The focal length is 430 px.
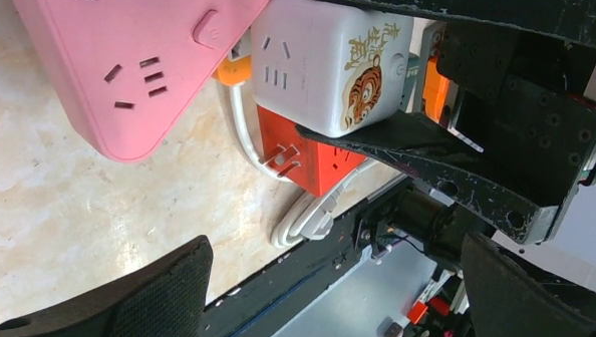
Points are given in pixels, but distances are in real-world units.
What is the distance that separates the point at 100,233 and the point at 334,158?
0.16m

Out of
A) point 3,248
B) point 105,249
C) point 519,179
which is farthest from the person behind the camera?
point 105,249

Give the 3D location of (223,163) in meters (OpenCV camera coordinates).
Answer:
(-0.053, -0.003, 0.318)

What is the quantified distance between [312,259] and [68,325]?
0.43 meters

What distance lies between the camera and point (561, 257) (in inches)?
18.11

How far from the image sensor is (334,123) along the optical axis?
193 millimetres

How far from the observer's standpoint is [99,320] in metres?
0.08

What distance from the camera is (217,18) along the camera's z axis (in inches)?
7.16

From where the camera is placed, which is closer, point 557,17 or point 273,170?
point 557,17

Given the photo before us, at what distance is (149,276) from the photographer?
0.11m

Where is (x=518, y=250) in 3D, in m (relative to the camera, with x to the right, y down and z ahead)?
(0.260, 0.096, 0.484)

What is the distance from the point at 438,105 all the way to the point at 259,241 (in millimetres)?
253

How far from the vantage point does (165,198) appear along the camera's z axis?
294 millimetres

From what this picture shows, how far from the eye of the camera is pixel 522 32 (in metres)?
0.18

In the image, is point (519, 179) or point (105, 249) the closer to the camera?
point (519, 179)

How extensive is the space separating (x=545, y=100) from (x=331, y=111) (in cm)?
8.9

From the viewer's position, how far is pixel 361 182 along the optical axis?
501mm

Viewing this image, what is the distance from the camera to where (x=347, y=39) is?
176 millimetres

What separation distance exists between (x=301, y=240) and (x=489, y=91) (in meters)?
0.29

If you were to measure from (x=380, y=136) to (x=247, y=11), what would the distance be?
0.08 metres

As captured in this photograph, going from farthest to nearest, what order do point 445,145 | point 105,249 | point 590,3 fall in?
point 105,249 > point 445,145 > point 590,3

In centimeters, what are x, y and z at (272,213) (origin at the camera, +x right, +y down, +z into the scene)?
(-2.2, 4.0, 39.5)

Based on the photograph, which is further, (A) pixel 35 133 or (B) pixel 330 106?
(A) pixel 35 133
